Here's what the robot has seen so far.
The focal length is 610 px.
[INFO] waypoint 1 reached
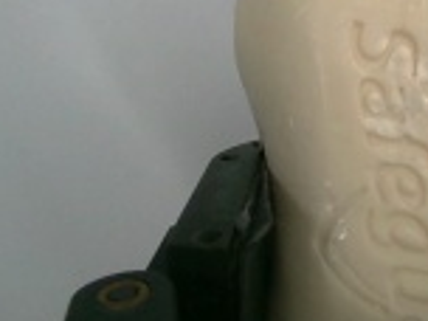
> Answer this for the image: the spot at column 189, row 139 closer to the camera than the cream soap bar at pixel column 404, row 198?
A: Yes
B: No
B: No
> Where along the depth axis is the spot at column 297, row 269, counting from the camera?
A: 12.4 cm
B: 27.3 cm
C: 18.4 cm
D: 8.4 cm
D: 8.4 cm
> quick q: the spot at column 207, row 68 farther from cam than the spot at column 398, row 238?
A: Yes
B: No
A: Yes
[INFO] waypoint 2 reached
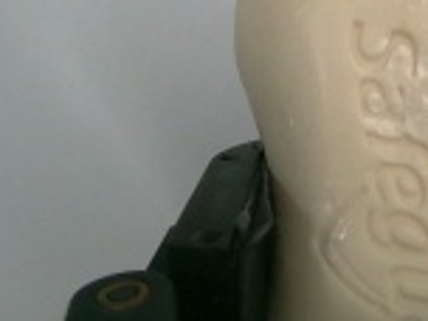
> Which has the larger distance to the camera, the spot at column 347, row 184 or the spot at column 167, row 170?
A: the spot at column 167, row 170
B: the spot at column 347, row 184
A: the spot at column 167, row 170
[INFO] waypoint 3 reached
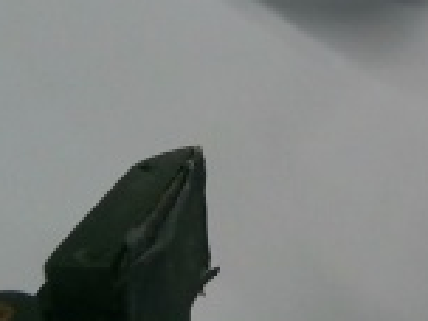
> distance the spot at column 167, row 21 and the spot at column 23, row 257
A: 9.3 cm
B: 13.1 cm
A: 9.3 cm
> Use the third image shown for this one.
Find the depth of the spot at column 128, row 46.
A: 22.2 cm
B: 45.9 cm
A: 22.2 cm
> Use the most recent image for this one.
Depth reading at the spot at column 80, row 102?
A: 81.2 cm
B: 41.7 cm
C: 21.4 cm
C: 21.4 cm
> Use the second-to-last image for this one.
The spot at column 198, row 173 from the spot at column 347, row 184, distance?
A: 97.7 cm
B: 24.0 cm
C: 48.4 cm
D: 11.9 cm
D: 11.9 cm
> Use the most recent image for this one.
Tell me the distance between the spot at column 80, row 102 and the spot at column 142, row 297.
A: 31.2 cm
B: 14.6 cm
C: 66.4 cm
B: 14.6 cm
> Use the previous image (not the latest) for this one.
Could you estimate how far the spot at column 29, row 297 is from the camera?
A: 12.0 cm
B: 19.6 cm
B: 19.6 cm
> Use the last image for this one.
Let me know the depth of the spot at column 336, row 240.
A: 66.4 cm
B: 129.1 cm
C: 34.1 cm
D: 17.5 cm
D: 17.5 cm
